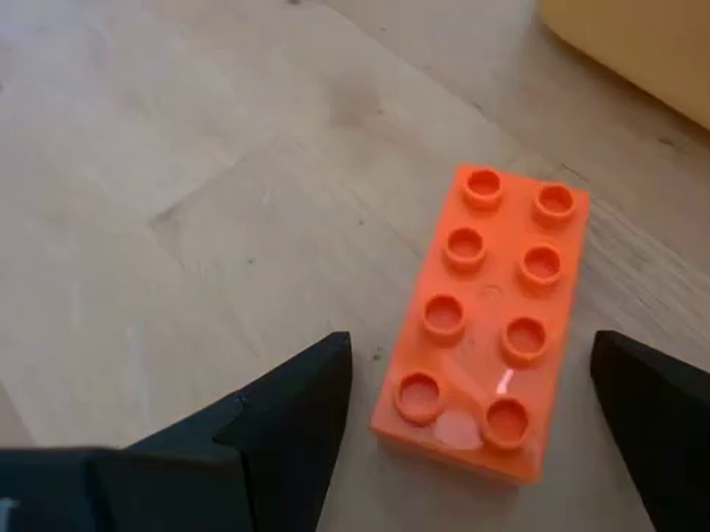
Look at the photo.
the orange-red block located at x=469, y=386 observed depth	80 mm
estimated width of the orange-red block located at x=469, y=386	28 mm
